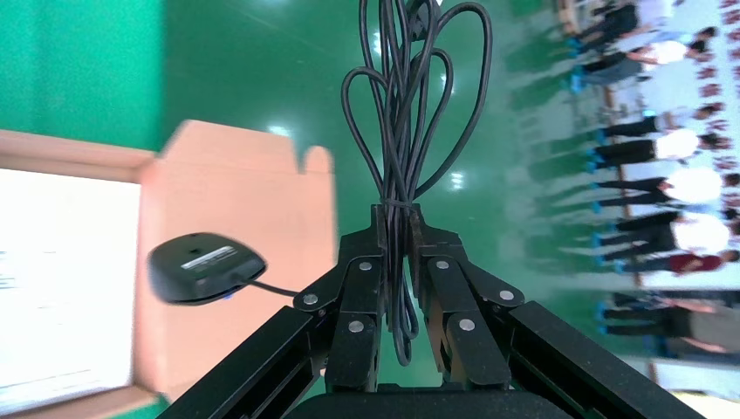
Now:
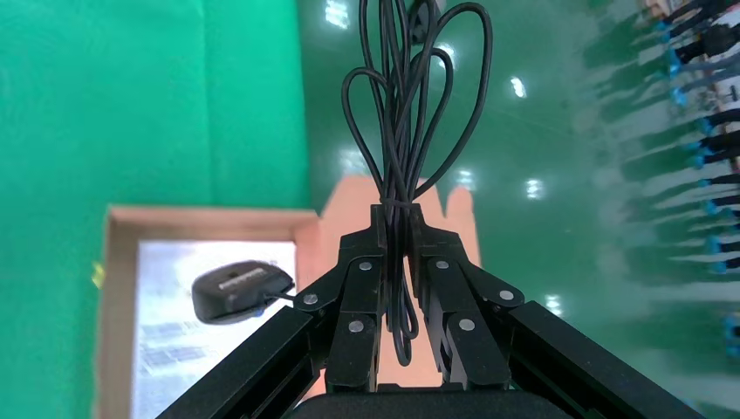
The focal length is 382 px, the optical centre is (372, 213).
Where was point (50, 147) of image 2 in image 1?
out of view
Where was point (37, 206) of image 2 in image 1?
out of view
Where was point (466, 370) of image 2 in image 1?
on the gripper
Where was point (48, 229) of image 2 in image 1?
out of view
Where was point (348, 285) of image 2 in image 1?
on the gripper
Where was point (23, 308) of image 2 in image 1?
out of view
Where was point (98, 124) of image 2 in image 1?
out of view
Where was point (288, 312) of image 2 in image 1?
on the gripper
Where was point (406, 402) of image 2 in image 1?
on the gripper
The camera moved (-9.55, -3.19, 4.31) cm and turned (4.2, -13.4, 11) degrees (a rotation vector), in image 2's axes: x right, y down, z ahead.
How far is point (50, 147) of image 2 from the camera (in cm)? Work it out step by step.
Same point in image 1: out of view, so can't triangulate
Depth ≈ 31.3 cm
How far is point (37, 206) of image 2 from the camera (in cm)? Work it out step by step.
Same point in image 1: out of view, so can't triangulate
Depth ≈ 29.7 cm
